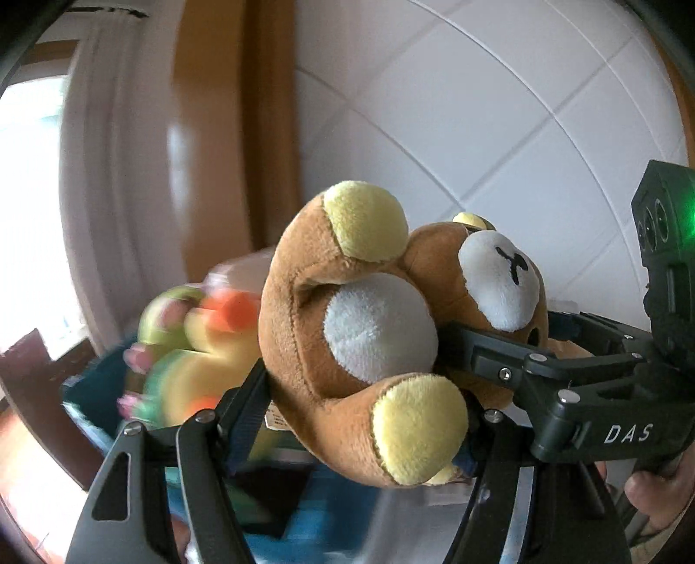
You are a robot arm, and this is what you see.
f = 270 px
Along the camera's viewing axis, point (492, 358) is 9.5 centimetres out.
Along the camera's viewing axis, point (501, 379) is 9.1 centimetres out.
Along the camera's viewing axis, point (399, 139) is 60.8 centimetres out.
Along the camera's viewing axis, point (220, 419) is 7.2 centimetres out.
